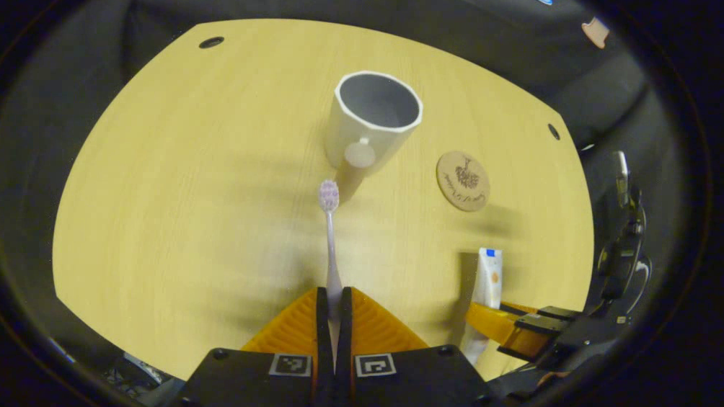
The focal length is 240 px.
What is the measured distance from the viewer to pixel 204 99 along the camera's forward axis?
0.242 m

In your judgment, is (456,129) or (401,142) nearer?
(401,142)

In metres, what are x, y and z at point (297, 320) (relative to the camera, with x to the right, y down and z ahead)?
(-0.031, 0.072, 0.103)

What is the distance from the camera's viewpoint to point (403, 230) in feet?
0.817

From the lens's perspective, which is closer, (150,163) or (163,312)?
(163,312)

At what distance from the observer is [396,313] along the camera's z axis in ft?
0.715

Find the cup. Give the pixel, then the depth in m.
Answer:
(373, 114), 0.236 m

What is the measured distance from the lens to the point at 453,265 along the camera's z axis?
0.249 m

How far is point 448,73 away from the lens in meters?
0.385

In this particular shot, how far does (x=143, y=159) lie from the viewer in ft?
0.631

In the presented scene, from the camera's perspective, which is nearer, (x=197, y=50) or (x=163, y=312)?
(x=163, y=312)

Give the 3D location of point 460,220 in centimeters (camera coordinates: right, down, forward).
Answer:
(12.5, 2.5, 27.0)

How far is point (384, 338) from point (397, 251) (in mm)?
152

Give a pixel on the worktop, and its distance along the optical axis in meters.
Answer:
[190, 182], 0.206 meters

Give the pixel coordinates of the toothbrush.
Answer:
(331, 240)

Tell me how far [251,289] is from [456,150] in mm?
328

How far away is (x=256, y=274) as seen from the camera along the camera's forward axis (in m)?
0.199

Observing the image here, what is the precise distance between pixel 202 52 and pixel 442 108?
487 millimetres

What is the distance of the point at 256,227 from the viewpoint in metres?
0.213

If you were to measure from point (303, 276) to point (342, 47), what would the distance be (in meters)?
0.452

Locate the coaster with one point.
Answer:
[464,180]
